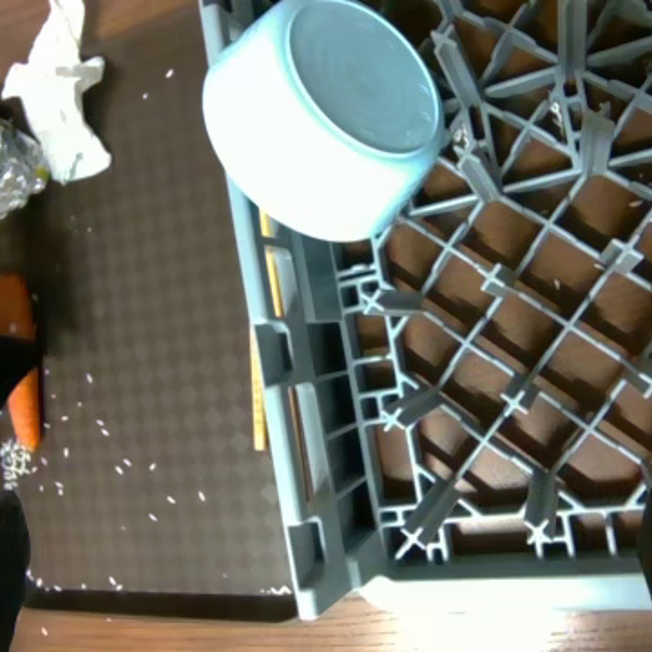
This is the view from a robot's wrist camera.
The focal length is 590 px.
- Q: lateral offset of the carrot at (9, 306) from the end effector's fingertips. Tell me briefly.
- I'd say 25.4 centimeters left.
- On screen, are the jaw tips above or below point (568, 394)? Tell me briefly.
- The jaw tips appear below point (568, 394) in the photo.
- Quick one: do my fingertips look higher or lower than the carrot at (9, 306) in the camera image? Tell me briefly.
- The fingertips are lower in the camera image.
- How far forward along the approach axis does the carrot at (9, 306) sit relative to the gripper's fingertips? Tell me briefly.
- I'd say 33.7 centimeters.
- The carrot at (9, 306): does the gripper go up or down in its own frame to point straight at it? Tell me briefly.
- Move down.
